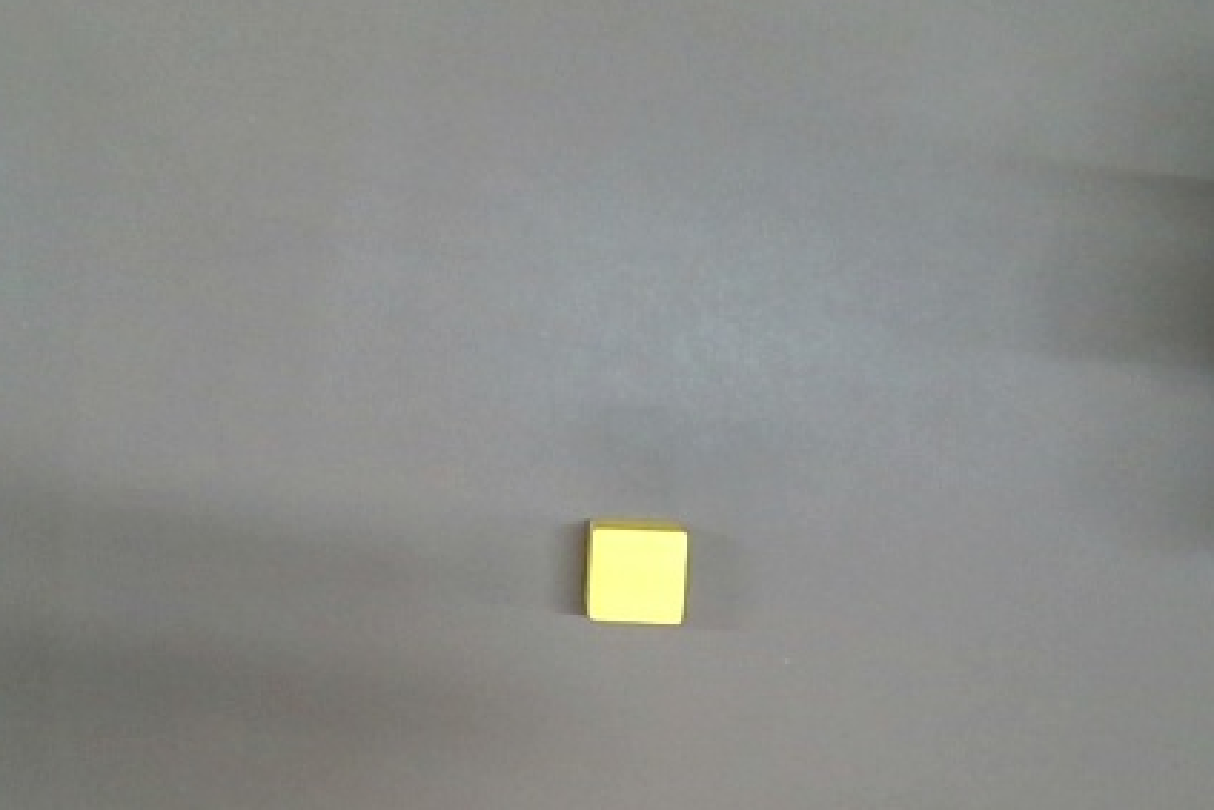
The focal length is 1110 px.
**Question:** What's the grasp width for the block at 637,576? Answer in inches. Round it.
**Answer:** Roughly 2 inches.

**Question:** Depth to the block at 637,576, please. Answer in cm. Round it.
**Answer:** Roughly 58 centimeters.

